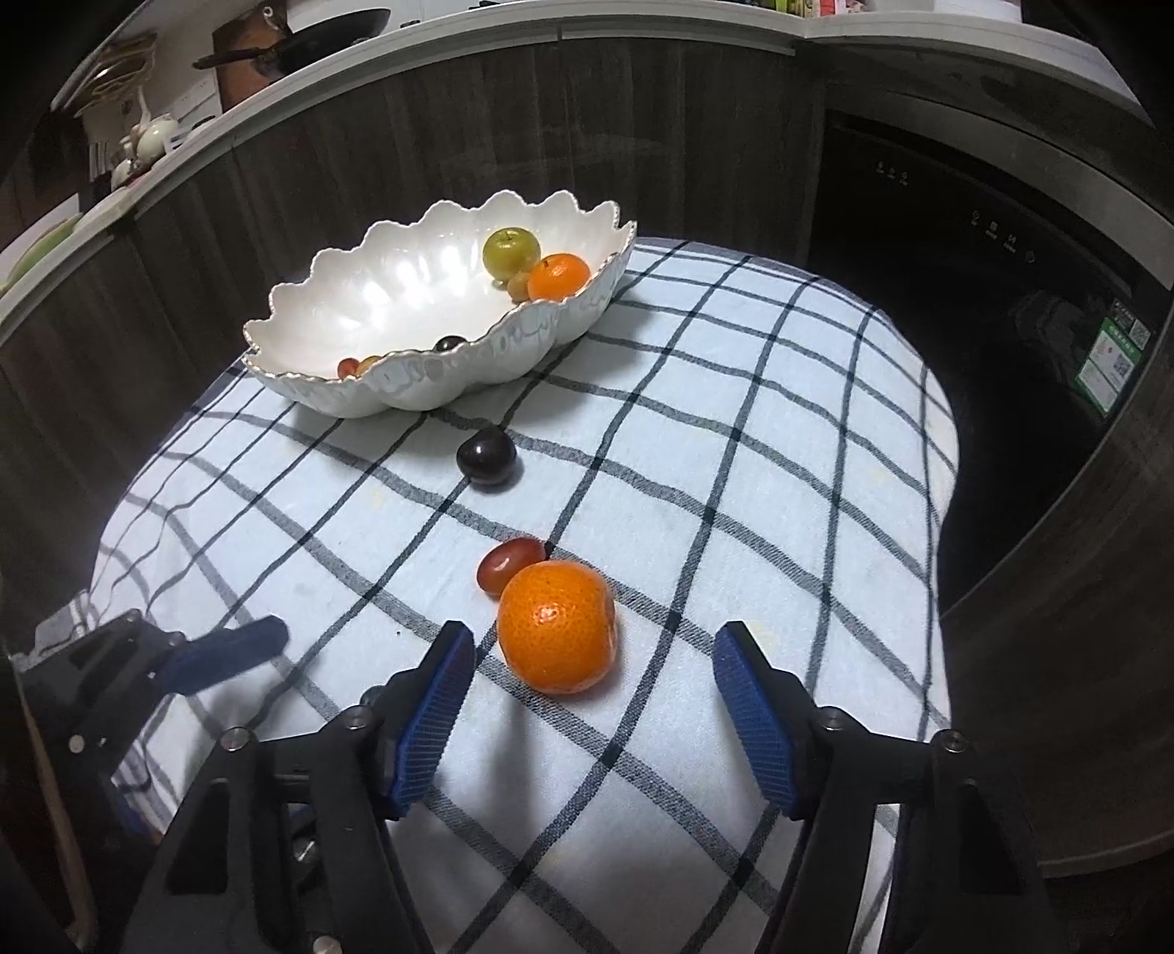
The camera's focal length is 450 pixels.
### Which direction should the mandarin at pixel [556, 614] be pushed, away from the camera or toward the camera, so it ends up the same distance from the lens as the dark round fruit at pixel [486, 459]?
away from the camera

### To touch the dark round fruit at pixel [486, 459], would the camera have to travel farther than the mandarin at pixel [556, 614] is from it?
yes

